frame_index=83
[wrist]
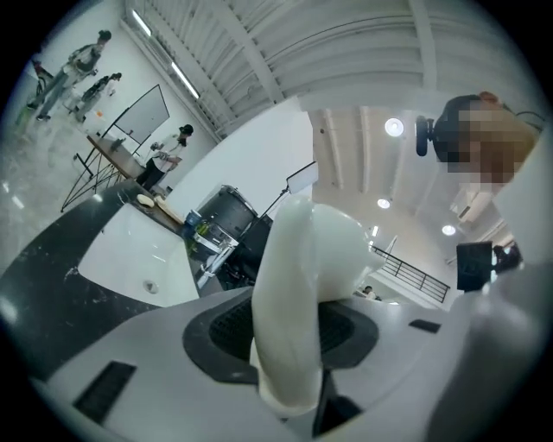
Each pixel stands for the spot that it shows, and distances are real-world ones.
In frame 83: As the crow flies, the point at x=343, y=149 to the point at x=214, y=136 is 5.33 m.
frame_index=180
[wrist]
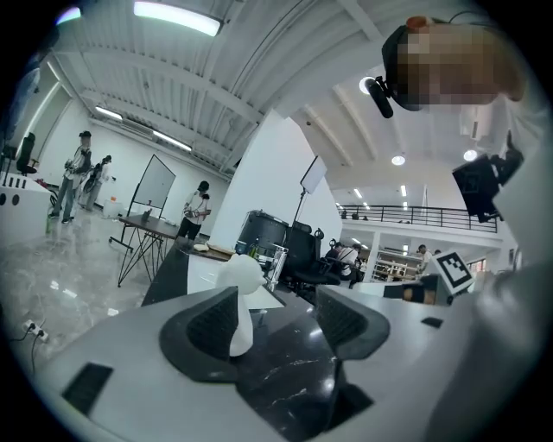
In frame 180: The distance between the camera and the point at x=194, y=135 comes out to 2.68 m.
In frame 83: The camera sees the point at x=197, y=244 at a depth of 0.60 m.
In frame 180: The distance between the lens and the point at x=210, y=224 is 4.35 m.
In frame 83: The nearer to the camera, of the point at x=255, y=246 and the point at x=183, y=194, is the point at x=183, y=194.
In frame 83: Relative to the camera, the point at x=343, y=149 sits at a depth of 5.15 m.
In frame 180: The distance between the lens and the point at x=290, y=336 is 0.25 m.
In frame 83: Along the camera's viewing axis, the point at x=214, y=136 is 3.49 m out.
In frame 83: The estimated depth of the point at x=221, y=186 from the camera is 1.59 m.
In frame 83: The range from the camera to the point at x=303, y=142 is 2.66 m.
